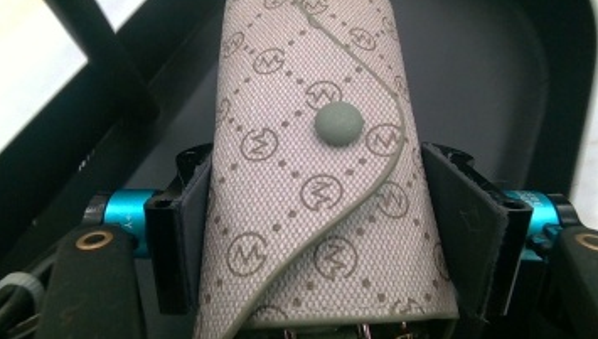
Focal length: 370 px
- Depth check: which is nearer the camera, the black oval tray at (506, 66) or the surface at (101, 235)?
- the surface at (101, 235)
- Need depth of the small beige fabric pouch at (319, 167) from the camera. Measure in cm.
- 7.7 cm
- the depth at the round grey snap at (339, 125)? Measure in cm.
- 7.8 cm
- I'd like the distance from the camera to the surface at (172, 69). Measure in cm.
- 15.5 cm
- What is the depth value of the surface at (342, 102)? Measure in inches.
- 3.2 in
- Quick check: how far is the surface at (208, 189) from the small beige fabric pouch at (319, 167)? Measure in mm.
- 27 mm
